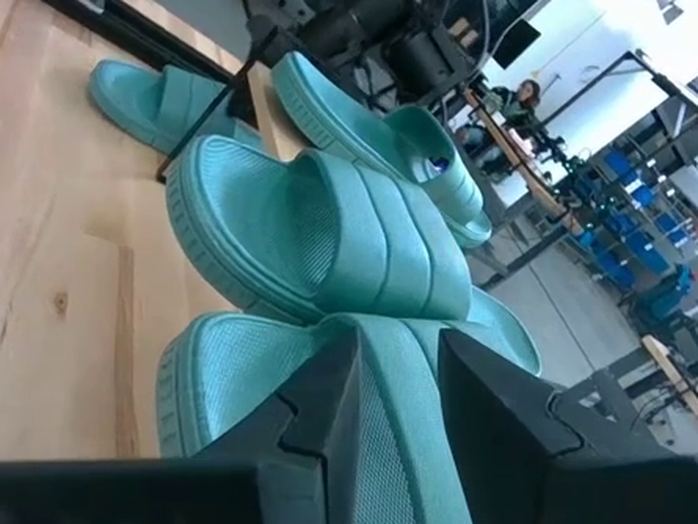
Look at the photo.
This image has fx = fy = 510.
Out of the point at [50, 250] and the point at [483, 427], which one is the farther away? point at [50, 250]
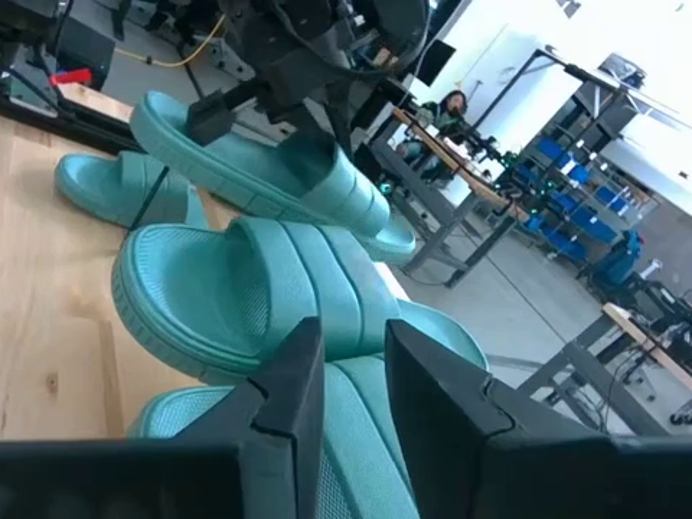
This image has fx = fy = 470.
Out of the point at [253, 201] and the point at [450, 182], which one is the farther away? point at [450, 182]
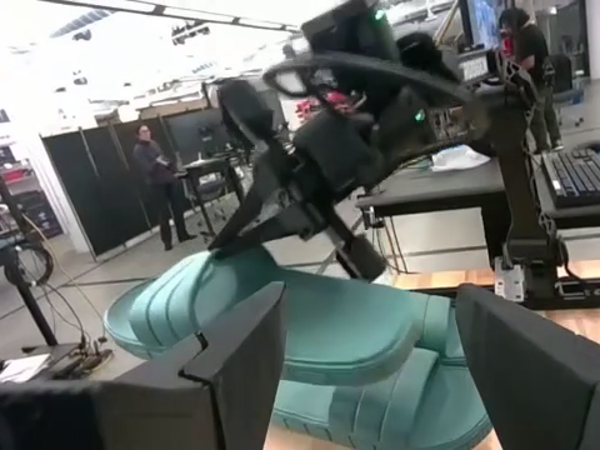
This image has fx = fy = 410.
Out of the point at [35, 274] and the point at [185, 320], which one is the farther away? point at [35, 274]
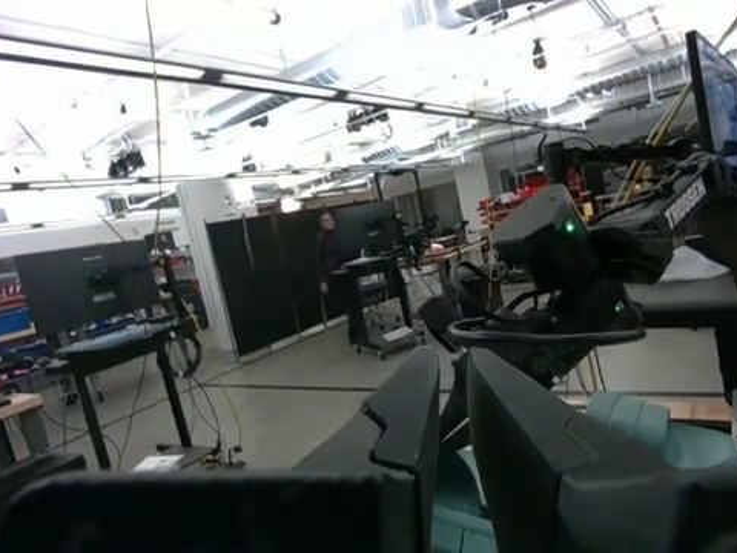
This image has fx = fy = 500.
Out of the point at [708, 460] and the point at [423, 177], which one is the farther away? point at [423, 177]
